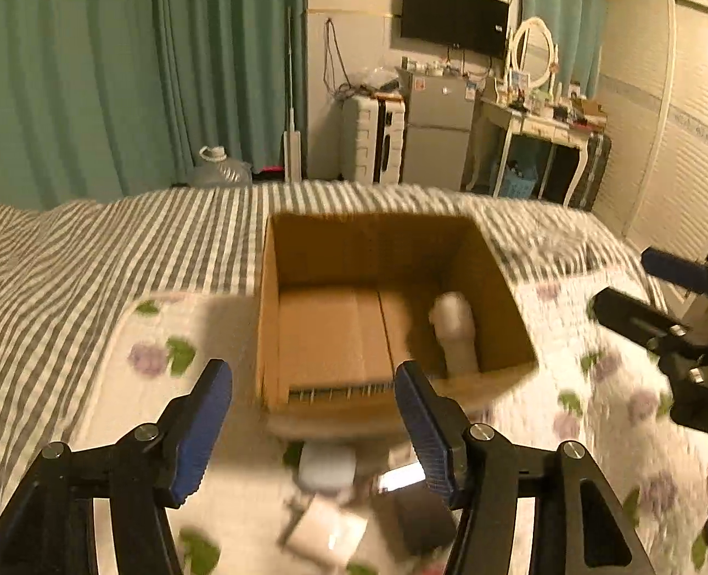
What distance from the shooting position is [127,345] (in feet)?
0.919

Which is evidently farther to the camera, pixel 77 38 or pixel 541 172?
pixel 541 172

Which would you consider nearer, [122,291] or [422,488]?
[422,488]

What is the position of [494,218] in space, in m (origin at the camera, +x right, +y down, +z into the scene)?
(0.259, -0.123, 0.573)

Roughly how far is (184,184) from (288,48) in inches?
44.87

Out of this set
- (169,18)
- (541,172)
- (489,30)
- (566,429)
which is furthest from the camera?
(541,172)

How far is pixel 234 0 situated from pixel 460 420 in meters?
2.261

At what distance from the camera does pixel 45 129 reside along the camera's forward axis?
678mm

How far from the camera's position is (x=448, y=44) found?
162.8 cm

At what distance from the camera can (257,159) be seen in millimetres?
2078

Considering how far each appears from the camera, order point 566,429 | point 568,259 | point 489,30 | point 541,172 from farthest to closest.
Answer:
point 541,172 → point 489,30 → point 568,259 → point 566,429

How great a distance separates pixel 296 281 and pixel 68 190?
3.772 ft

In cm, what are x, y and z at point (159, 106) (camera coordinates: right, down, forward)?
(-115.6, -112.4, 160.2)

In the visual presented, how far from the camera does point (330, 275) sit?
38.1 centimetres

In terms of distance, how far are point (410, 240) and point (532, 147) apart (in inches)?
90.42

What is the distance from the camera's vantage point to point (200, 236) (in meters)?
0.439

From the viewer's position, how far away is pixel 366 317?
0.376 metres

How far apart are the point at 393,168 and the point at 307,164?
2.210ft

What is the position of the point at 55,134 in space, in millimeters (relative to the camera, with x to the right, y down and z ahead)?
(-1021, -542, 739)

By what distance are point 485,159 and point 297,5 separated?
5.074 feet

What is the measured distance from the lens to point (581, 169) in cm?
184.0

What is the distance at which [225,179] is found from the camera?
144.8 centimetres
